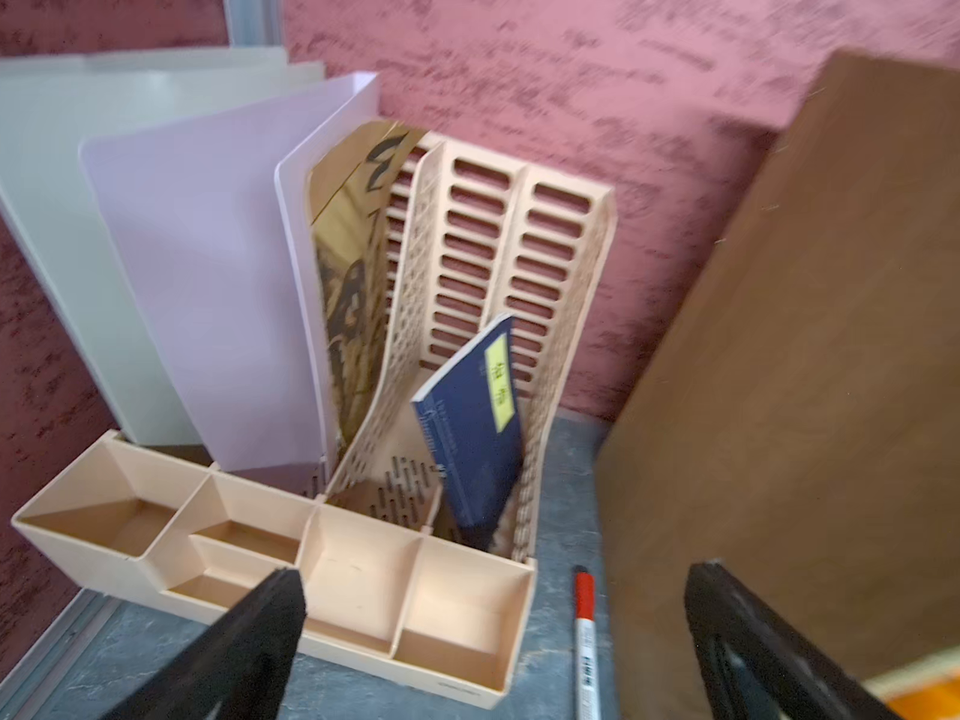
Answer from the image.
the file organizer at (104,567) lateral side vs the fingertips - Left.
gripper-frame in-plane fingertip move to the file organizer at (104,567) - Left: 0.255 m, down: 0.145 m.
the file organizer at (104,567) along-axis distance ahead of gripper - 0.114 m.
